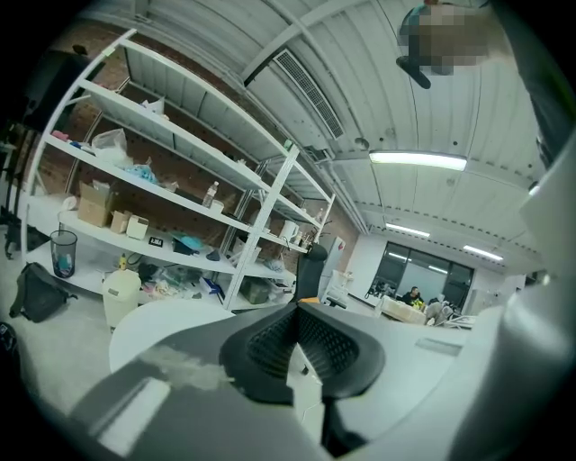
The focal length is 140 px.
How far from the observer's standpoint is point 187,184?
1211 millimetres

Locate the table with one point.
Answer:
(171,321)

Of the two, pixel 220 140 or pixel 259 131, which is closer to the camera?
pixel 259 131

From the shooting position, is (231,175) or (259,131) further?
(231,175)

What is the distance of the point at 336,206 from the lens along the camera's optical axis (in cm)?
329.1

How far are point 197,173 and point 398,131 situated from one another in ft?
8.132

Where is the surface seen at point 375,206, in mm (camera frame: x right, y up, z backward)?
(2222, 702, -3241)

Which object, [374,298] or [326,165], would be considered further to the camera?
[374,298]

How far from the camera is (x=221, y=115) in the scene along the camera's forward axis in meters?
0.934

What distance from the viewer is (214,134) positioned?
122.1 centimetres

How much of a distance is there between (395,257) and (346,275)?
7.616 ft

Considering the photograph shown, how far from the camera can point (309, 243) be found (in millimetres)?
2003

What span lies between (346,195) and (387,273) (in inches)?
136.91

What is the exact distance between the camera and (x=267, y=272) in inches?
60.21

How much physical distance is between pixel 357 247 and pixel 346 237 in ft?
3.934

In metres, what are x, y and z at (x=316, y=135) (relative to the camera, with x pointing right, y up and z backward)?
(0.337, 1.346, -1.622)

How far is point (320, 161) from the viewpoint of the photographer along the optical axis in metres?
2.081

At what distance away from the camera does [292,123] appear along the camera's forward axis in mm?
1560
